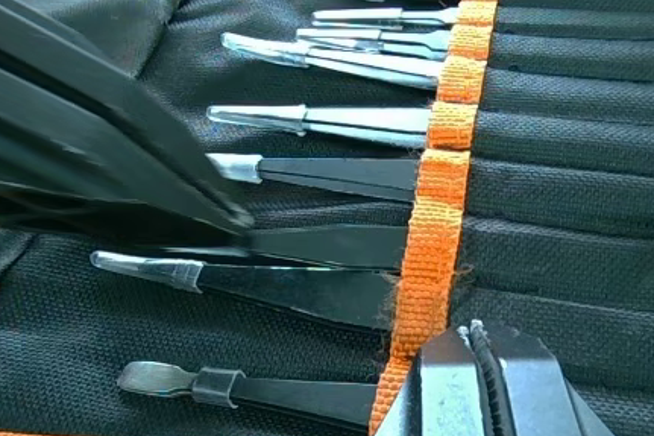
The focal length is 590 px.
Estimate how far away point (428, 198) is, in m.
0.12
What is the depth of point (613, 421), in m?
0.10
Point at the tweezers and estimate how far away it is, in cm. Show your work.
Position in the image: (342, 404)
Edge pixels: (117, 380), (370, 408)
Apparent span = sqrt((370 - 117)^2 + (408 - 380)^2) = 255 px
True span ≈ 4.8 cm
Distance = focal length * true span / apparent span = 590 * 4.8 / 255 = 11.1 cm
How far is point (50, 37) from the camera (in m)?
0.10
